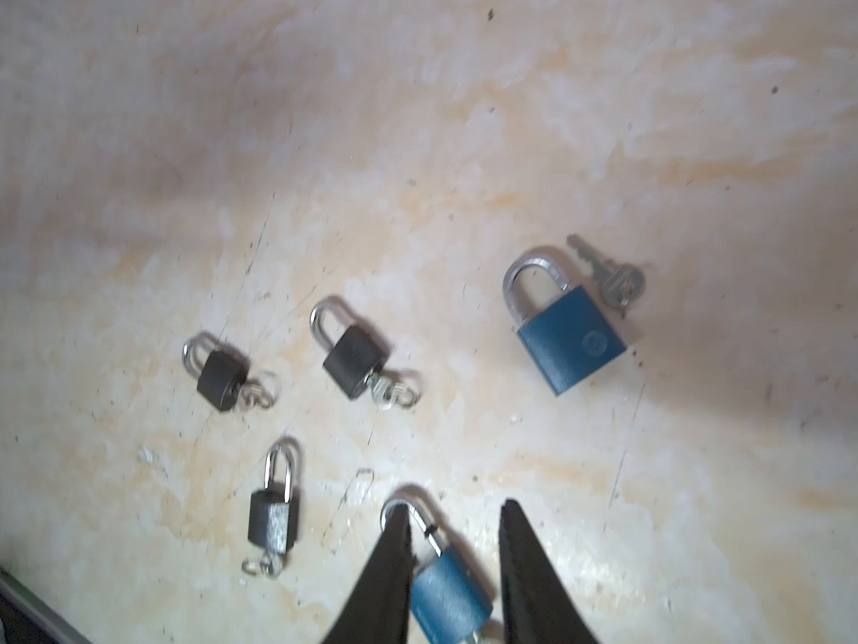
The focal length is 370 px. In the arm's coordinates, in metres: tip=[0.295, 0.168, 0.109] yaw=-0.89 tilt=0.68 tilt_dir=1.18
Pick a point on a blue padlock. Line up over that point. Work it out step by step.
Blue padlock: pixel (567, 335)
Where the gripper would land: (447, 528)
Gap right in the picture ~ 0.026 m
Gap up in the picture ~ 0.051 m
Picture right, in the arm's axes = (cos(yaw), sin(yaw)) = (cos(-0.89), sin(-0.89)) = (0.629, -0.777)
Picture up, in the arm's axes = (-sin(yaw), cos(yaw)) = (0.777, 0.629)
Move = gap right * picture right + gap up * picture up = 0.026 * (0.629, -0.777) + 0.051 * (0.777, 0.629) = (0.056, 0.012) m
Goal = tip + move = (0.295, 0.168) + (0.056, 0.012) = (0.351, 0.180) m
Distance to move = sqrt(0.056**2 + 0.012**2) = 0.057 m
Lined up before the move (within 0.02 m)? 0.057 >= 0.02, so no
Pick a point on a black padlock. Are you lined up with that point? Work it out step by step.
Black padlock: pixel (354, 360)
Where the gripper would land: (447, 528)
Gap right in the picture ~ -0.090 m
Gap up in the picture ~ 0.041 m
Picture right, in the arm's axes = (cos(yaw), sin(yaw)) = (cos(-0.89), sin(-0.89)) = (0.629, -0.777)
Picture up, in the arm's axes = (-sin(yaw), cos(yaw)) = (0.777, 0.629)
Move = gap right * picture right + gap up * picture up = -0.090 * (0.629, -0.777) + 0.041 * (0.777, 0.629) = (-0.025, 0.096) m
Goal = tip + move = (0.295, 0.168) + (-0.025, 0.096) = (0.270, 0.264) m
Distance to move = sqrt((-0.025)**2 + 0.096**2) = 0.099 m
Lined up (within 0.02 m)? 0.099 >= 0.02, so no
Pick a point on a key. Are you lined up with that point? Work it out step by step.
Key: pixel (618, 278)
Where the gripper would land: (447, 528)
Gap right in the picture ~ 0.050 m
Gap up in the picture ~ 0.077 m
Picture right, in the arm's axes = (cos(yaw), sin(yaw)) = (cos(-0.89), sin(-0.89)) = (0.629, -0.777)
Picture up, in the arm's axes = (-sin(yaw), cos(yaw)) = (0.777, 0.629)
Move = gap right * picture right + gap up * picture up = 0.050 * (0.629, -0.777) + 0.077 * (0.777, 0.629) = (0.091, 0.010) m
Goal = tip + move = (0.295, 0.168) + (0.091, 0.010) = (0.386, 0.178) m
Distance to move = sqrt(0.091**2 + 0.010**2) = 0.092 m
Lined up (within 0.02 m)? 0.092 >= 0.02, so no
